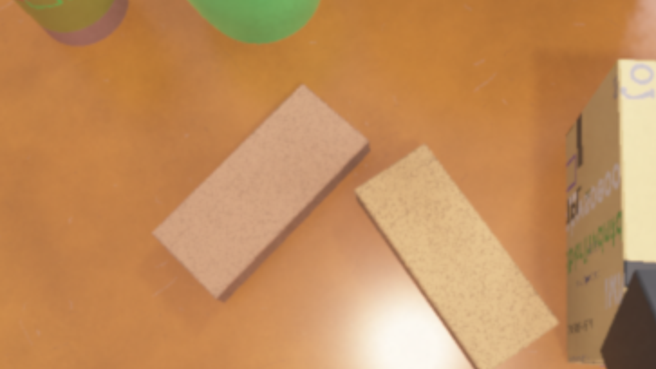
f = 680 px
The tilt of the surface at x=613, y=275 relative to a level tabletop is 90 deg.
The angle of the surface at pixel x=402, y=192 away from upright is 90 deg.
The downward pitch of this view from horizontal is 73 deg.
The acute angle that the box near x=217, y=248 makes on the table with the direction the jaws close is 47 deg.
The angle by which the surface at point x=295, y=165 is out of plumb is 90 deg.
